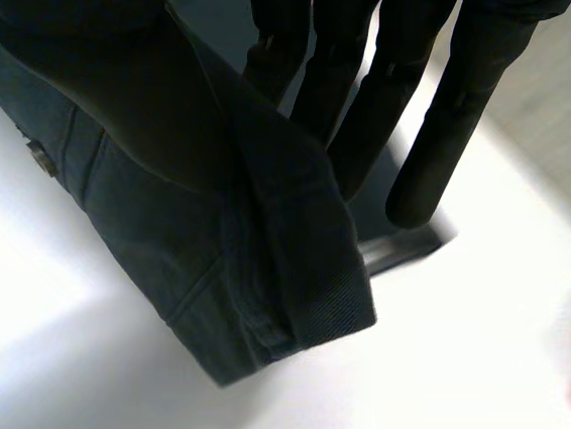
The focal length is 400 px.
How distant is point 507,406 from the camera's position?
0.306 m

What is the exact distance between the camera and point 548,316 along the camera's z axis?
0.415 metres

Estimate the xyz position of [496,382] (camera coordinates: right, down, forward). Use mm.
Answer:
(170, 135, 315)

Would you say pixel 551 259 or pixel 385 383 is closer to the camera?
pixel 385 383

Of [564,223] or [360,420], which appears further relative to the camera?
[564,223]

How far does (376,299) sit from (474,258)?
0.164 meters

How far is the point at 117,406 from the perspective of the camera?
0.599 ft

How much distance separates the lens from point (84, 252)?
8.58 inches

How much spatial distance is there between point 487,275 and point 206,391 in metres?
0.319

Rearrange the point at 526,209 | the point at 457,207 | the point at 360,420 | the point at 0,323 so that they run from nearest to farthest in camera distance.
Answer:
the point at 0,323 < the point at 360,420 < the point at 457,207 < the point at 526,209

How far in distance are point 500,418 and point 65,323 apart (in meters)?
0.305

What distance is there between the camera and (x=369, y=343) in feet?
0.905

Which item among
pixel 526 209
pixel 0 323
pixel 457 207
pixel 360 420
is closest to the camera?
pixel 0 323

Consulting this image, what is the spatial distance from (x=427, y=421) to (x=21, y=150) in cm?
30.8

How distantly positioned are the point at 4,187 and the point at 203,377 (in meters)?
0.151

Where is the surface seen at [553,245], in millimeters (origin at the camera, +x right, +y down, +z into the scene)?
(365, 43, 534)

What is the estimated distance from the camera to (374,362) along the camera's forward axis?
0.268 m

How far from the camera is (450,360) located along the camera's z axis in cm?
30.4

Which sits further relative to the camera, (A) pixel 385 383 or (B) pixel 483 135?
(B) pixel 483 135

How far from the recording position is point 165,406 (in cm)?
19.2

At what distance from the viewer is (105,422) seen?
17.7cm

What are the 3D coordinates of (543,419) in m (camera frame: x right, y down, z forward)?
(0.209, 0.166, 0.316)

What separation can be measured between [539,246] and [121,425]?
1.723 ft
